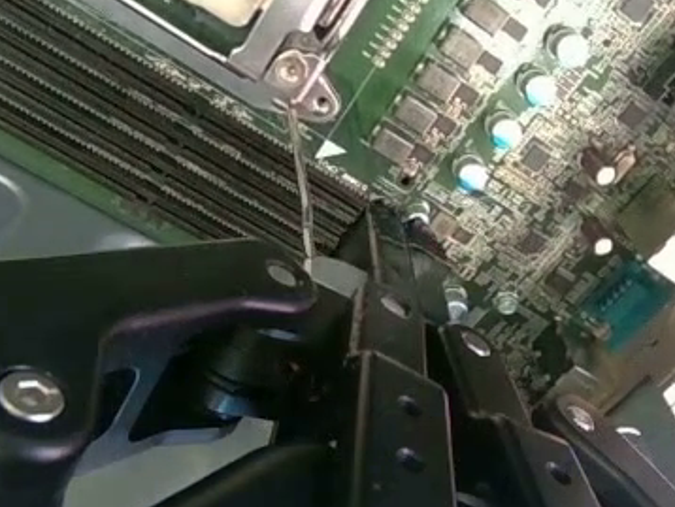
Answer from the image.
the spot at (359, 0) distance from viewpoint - 0.190 m
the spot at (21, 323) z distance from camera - 0.077 m
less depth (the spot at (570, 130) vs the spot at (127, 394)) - the spot at (127, 394)
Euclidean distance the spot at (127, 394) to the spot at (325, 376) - 0.029 m
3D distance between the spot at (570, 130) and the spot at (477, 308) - 0.061 m
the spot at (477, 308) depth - 0.236 m
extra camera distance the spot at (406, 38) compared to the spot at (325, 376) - 0.091 m
